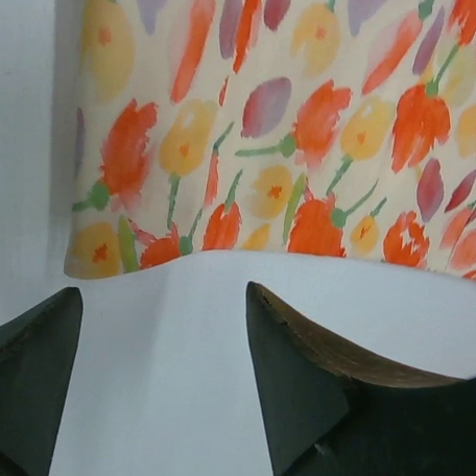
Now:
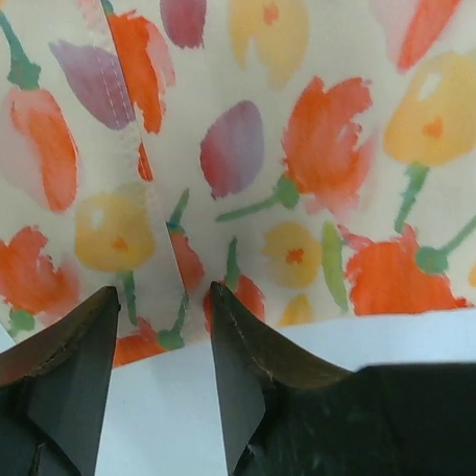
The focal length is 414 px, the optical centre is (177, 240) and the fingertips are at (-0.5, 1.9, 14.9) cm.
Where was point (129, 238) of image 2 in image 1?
[192, 147]
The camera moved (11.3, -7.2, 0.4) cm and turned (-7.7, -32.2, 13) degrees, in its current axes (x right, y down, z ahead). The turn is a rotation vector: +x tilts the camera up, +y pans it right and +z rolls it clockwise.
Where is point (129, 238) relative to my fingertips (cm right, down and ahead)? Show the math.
Match in image 1: (192, 147)
Lens distortion: small
Corrected for the turn = (192, 147) rotated by (7.7, 32.2, -13) degrees = (427, 28)
Shift in x = 427 - 129 = 298 px
Pixels from centre = 427 - 177 = 250 px
Depth = (focal length * move right - pixels from centre * move ahead) / shift = (414 * 11.3 - 250 * 0.4) / 298 = (4678.2 - 100) / 298 = 4578.2 / 298 = 15.4 cm
Right of the camera = (x - centre x) * depth / focal length = (129 - 177) * 15.4 / 414 = -1.8 cm
Down from the camera = (y - centre y) * depth / focal length = (238 - 240) * 15.4 / 414 = -0.1 cm
Offset = (right, down, depth) - fingertips = (-1.8, -0.1, 15.4) - (-0.5, 1.9, 14.9) = (-1.3, -2.0, 0.5) cm
Between the fingers? no
